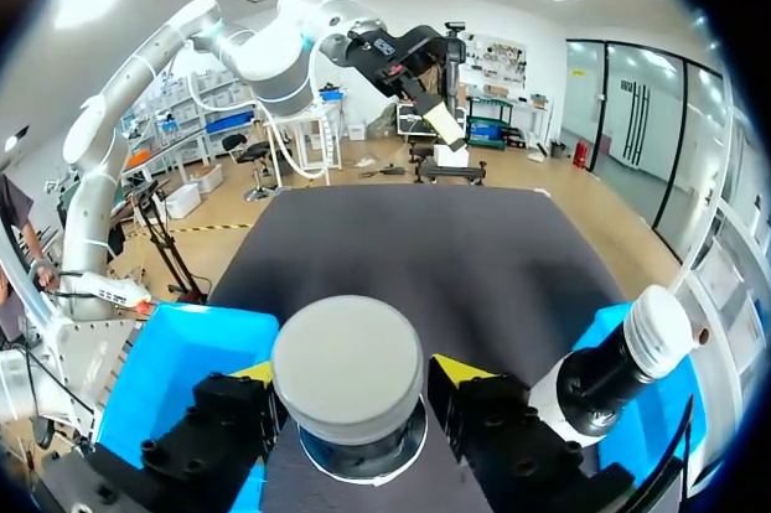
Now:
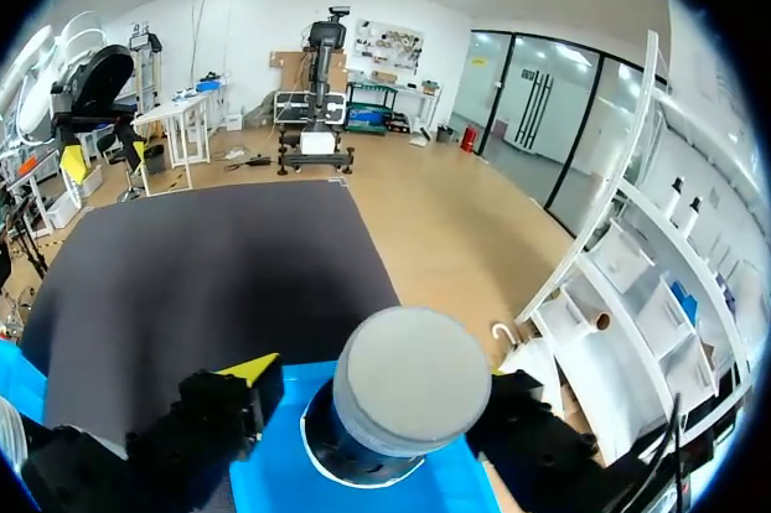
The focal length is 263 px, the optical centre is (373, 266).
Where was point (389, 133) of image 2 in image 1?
[508, 147]
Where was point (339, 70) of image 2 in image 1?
[458, 84]
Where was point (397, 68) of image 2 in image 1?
[507, 82]
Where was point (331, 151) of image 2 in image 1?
[465, 165]
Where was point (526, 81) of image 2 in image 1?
[626, 92]
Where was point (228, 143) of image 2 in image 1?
[355, 151]
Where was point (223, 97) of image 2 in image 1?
[343, 107]
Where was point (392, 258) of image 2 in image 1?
hidden
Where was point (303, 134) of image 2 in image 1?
[436, 146]
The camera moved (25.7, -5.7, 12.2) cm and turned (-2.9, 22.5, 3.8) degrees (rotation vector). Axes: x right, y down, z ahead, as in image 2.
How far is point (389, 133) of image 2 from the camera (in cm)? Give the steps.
Same point in image 1: (508, 147)
Lens distortion: too large to triangulate
Depth by eye ≈ 356.6 cm
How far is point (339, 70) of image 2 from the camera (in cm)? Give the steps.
Same point in image 1: (458, 84)
Lens distortion: too large to triangulate
Depth by eye ≈ 252.4 cm
